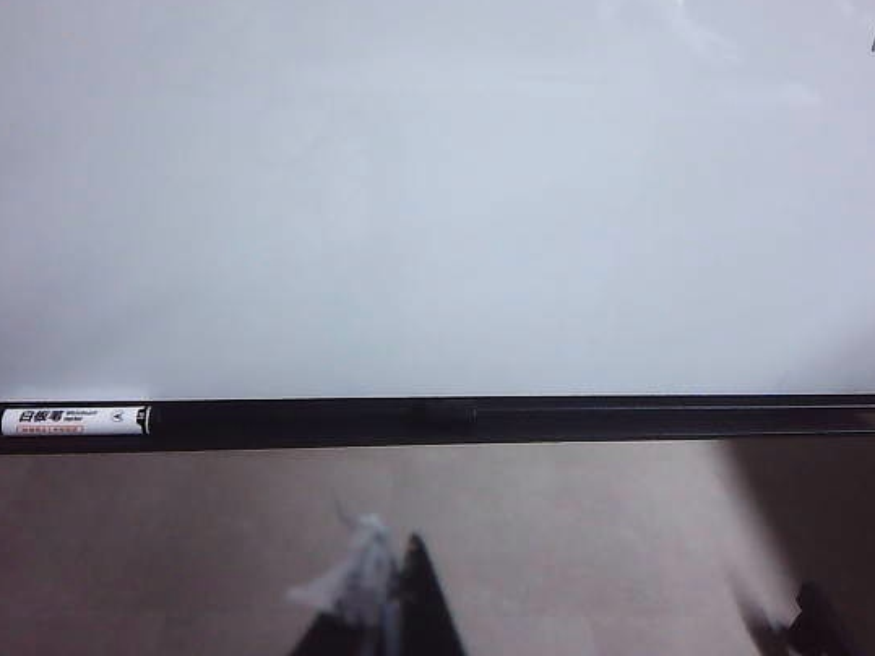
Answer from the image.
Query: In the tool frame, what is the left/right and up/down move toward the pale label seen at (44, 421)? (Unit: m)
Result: left 0.222 / down 0.190
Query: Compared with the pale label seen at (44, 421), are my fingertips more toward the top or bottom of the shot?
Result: bottom
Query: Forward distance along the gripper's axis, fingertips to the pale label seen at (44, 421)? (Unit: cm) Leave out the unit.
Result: 24.6
